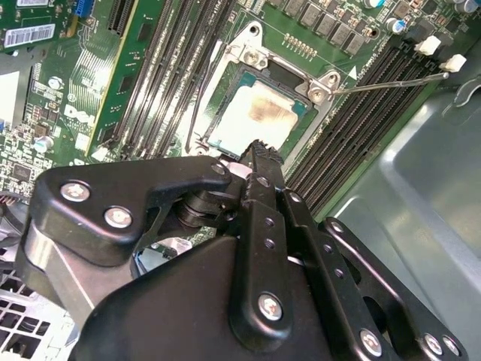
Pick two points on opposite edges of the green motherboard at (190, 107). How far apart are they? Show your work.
Physical span ≈ 25.5 cm
Edges: (25, 107), (418, 107)
Span in pixels = 418 − 25 = 393 px
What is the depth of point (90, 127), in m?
0.197
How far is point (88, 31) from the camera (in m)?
0.167
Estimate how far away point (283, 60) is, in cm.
17.5
